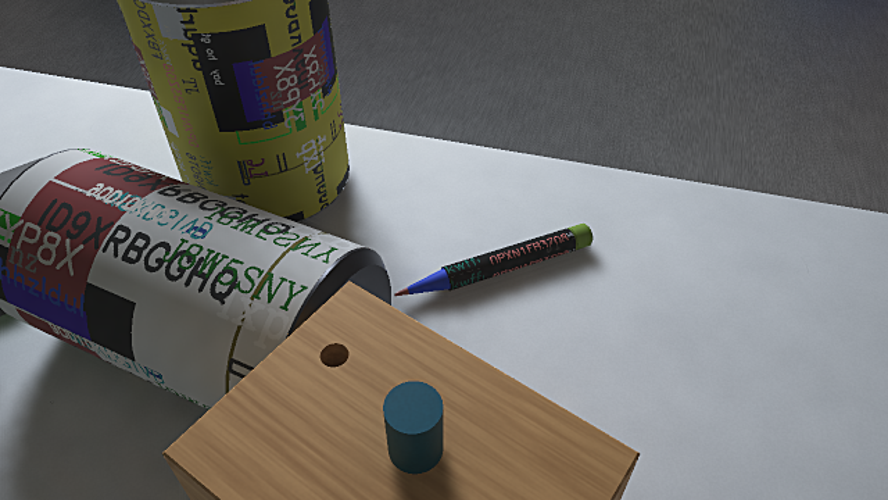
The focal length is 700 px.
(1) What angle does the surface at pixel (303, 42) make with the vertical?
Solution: 0°
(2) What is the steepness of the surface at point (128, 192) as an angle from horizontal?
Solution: 8°
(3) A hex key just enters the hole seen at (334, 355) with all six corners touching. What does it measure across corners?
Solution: 0.007 m
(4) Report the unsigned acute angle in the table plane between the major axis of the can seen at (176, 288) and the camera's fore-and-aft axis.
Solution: 64°
